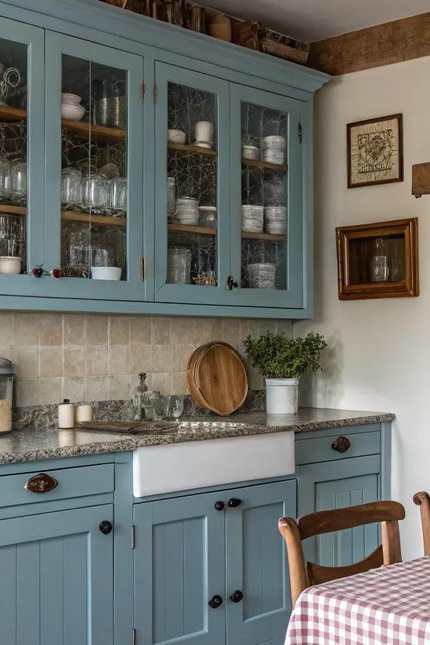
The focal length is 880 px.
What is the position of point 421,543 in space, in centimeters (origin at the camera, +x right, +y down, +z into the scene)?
(92, 99, 386)

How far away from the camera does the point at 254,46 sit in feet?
12.6

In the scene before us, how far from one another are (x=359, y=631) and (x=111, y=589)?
1.44 m

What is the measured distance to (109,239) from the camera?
324 centimetres

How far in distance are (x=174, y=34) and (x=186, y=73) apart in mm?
150

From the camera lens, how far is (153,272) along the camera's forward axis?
3366 millimetres

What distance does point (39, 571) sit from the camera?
2.66 metres

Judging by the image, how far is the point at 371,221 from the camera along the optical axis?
4.13 metres

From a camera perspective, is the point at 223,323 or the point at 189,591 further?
the point at 223,323

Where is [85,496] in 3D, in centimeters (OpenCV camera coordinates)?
(-41, 55, 278)

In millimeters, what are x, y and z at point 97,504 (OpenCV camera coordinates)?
(-375, 579, 2811)

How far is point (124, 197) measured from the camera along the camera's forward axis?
328 centimetres

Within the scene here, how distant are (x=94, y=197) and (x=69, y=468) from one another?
1002 millimetres

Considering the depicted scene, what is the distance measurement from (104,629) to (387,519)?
1.18 m

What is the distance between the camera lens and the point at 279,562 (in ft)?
11.2

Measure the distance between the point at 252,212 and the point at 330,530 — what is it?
205 cm

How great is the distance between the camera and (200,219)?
11.7 ft

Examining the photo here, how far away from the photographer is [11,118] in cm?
298

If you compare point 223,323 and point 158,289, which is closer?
point 158,289

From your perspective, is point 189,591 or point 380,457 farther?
point 380,457

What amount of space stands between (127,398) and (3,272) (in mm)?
923
